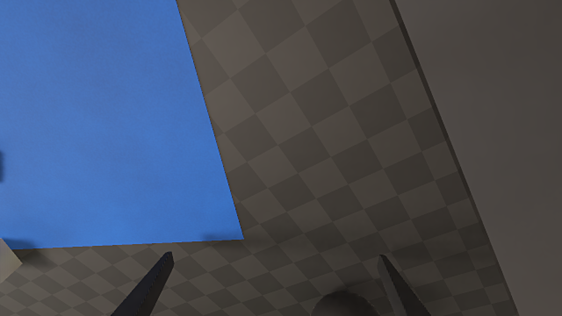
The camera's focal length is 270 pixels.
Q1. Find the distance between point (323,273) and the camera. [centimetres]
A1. Its depth is about 14.6 centimetres.

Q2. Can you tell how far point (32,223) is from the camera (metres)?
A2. About 0.144 metres.

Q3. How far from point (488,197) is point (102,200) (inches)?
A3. Straight line: 55.7 inches.

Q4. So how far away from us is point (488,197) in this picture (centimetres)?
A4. I'd estimate 114.7 centimetres.

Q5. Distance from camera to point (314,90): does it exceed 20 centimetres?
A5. no

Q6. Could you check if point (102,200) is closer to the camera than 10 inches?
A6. yes

